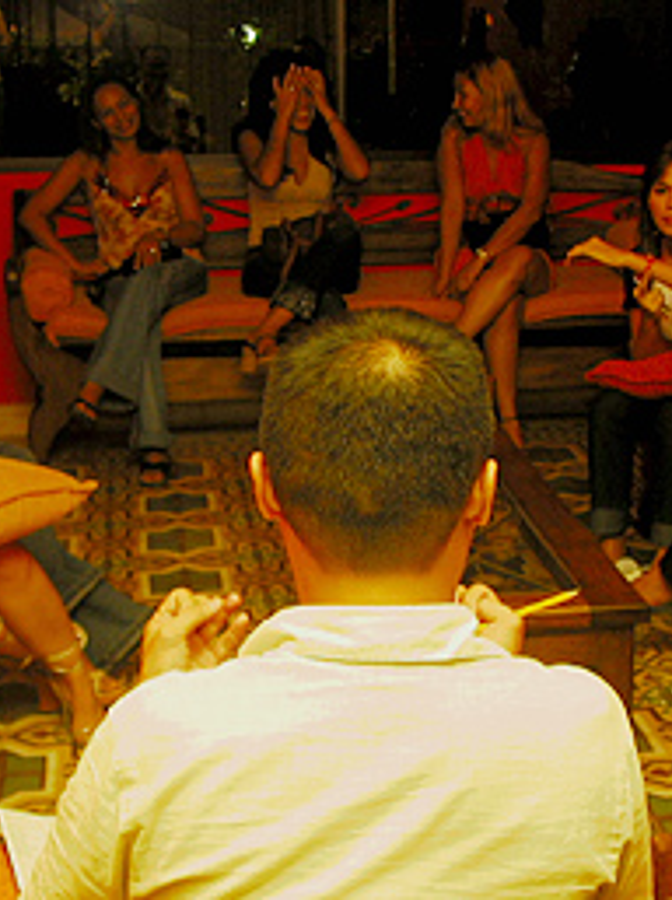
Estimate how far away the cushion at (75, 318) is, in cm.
515.2
